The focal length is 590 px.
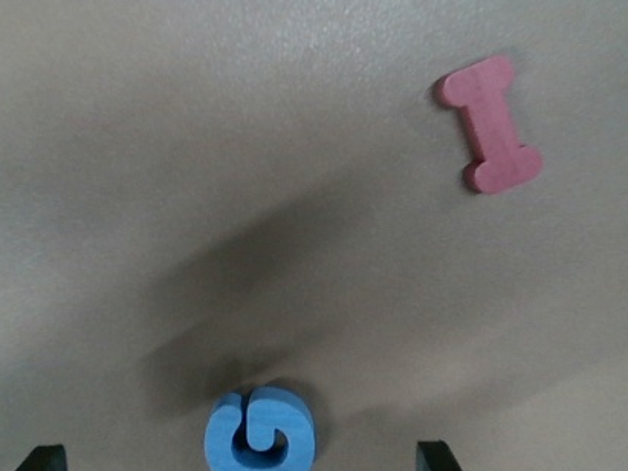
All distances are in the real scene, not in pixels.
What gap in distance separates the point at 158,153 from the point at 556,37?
4.12 inches

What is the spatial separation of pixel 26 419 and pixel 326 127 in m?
0.121

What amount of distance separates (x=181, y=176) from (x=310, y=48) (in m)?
0.047

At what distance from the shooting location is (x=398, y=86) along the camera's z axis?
0.493 ft

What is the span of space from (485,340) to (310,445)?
5.8cm

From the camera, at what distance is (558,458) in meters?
0.178

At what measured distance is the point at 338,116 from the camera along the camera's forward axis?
0.151 meters

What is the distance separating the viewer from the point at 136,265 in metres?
0.160

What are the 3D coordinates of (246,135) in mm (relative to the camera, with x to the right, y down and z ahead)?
(-17, -26, 152)

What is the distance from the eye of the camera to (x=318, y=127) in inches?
5.98

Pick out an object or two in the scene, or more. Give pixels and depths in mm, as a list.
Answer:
- blue letter [260,441]: 170 mm

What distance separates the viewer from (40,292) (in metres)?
0.161

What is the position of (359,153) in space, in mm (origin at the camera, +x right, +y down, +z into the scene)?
(12, -21, 154)

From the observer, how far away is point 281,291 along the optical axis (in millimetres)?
165

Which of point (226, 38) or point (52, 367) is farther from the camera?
point (52, 367)

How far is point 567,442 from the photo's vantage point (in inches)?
6.98

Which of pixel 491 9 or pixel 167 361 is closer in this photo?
pixel 491 9
